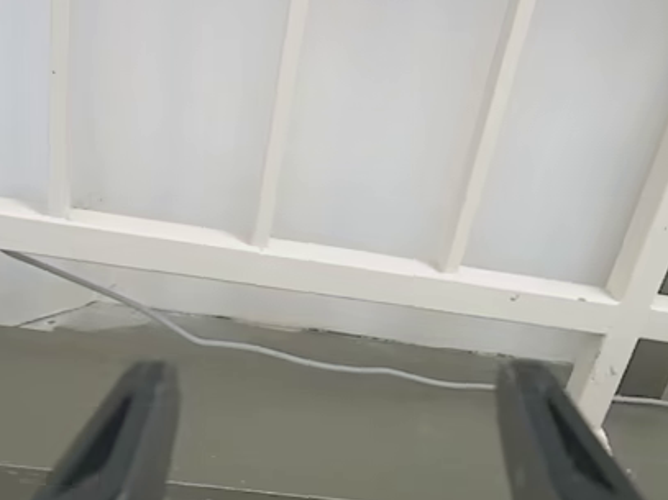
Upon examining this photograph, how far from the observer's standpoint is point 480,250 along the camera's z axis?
41.49 inches

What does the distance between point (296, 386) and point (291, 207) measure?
0.237 metres

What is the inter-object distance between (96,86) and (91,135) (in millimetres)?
57

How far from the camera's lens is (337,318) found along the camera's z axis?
3.418 feet

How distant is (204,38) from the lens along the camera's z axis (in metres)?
0.925

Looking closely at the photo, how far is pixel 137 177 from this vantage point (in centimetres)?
97.6

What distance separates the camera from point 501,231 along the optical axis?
3.454ft

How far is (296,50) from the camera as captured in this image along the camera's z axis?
691 mm

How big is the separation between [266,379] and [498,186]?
1.252ft

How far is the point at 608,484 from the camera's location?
0.089 m

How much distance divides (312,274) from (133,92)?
33.6 centimetres

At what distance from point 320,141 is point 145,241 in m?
0.310

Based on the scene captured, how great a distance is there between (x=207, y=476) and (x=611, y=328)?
1.426ft

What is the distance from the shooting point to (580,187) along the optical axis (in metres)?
1.042

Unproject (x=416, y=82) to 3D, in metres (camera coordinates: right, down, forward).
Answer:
(0.095, -0.193, 0.972)

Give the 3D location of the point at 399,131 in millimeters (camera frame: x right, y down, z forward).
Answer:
(78, -140, 994)

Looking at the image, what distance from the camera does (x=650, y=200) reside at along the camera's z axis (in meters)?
0.804

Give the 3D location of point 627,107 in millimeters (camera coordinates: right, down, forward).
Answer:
(354, -171, 1008)
